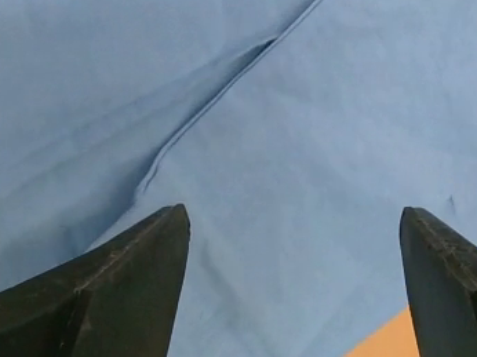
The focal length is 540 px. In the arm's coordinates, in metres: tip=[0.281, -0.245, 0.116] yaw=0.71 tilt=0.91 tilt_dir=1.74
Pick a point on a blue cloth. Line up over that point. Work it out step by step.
Blue cloth: at (302, 39)
Going straight down, the gripper lands at: (179, 170)
Error right in the picture ≈ 0.058 m
Error up in the picture ≈ 0.055 m
Picture right, in the arm's axes = (cos(yaw), sin(yaw)) = (cos(0.71), sin(0.71)) = (0.758, 0.652)
Picture up, in the arm's axes = (-sin(yaw), cos(yaw)) = (-0.652, 0.758)
Move = error right × picture right + error up × picture up = 0.058 × (0.758, 0.652) + 0.055 × (-0.652, 0.758) = (0.008, 0.080) m
New position = tip + move = (0.281, -0.245) + (0.008, 0.080) = (0.289, -0.165) m
Length of the move = √(0.008² + 0.080²) = 0.080 m
Lined up already (within 0.02 m)? 0.080 ≥ 0.02, so no
